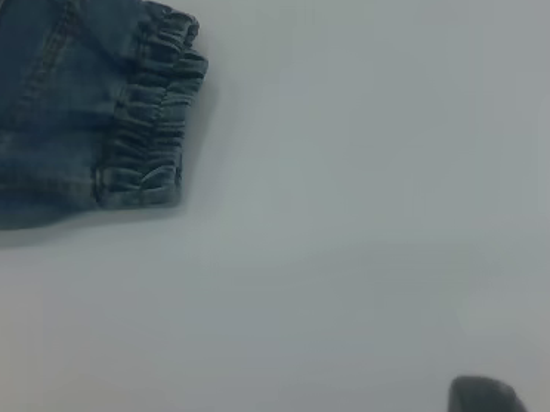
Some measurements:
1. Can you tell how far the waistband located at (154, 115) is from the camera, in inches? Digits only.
19.9
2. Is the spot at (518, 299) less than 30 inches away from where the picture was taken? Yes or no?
Yes
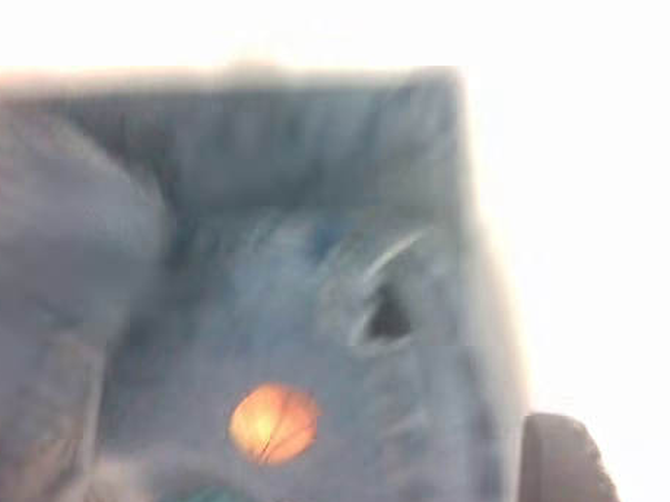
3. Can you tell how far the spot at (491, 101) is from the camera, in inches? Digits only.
11.2
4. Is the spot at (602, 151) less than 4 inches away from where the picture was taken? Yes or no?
No
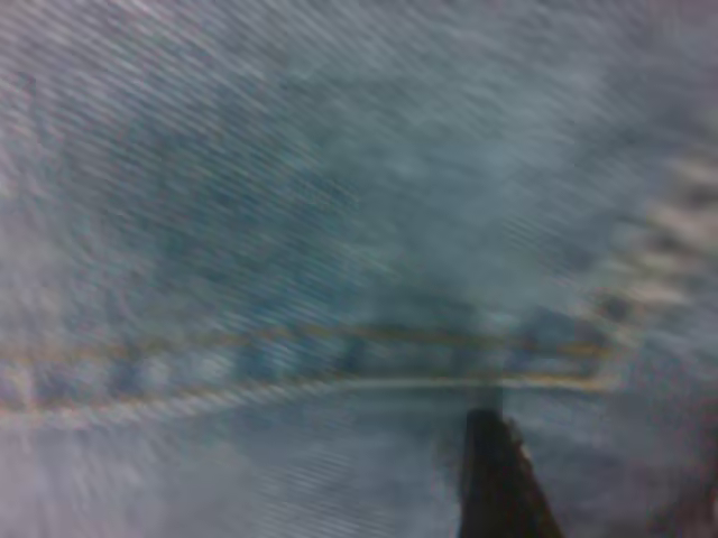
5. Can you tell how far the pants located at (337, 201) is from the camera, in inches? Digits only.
4.2
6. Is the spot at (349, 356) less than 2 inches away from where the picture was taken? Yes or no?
No
